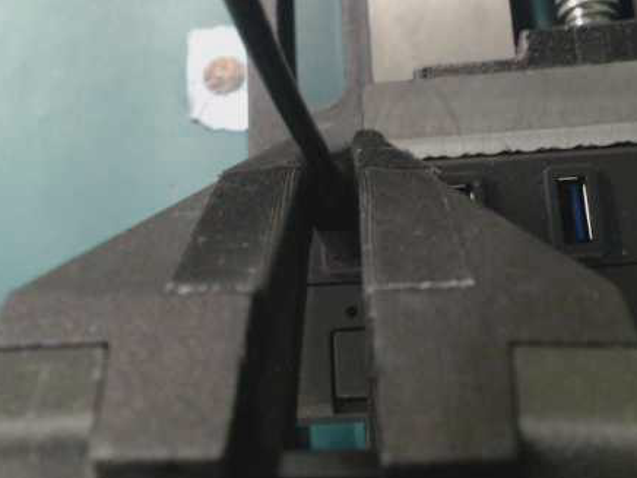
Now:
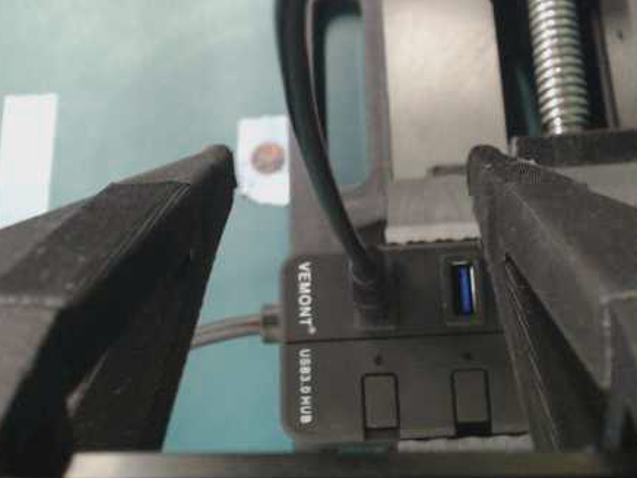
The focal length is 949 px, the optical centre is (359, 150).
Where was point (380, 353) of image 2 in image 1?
[353, 301]
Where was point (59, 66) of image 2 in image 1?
out of view
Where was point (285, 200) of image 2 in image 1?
[243, 125]
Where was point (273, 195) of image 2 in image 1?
[229, 118]
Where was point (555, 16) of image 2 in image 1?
out of view
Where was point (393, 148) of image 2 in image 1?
[373, 53]
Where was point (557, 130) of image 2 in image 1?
[578, 22]
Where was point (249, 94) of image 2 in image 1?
[202, 1]
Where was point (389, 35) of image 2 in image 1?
out of view
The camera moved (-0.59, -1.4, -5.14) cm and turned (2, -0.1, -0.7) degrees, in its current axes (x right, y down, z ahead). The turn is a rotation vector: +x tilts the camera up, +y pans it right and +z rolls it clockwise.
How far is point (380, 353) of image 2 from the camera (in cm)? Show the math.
In image 1: (353, 301)
Lens distortion: small
Corrected for the turn = (353, 301) rotated by (-2, 0.1, 0.7) degrees = (353, 335)
Parallax in x = 353 - 380 = -27 px
Pixels from centre = 353 - 359 = -6 px
Depth = (focal length · move right - pixels from centre · move ahead) / parallax = (949 · (-0.59) - (-6) · (-5.14)) / (-27) = (-559.91 - 30.84) / (-27) = -590.75 / (-27) = 21.9 cm
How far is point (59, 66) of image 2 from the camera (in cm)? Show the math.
In image 1: out of view, so can't triangulate
Depth ≈ 32.1 cm
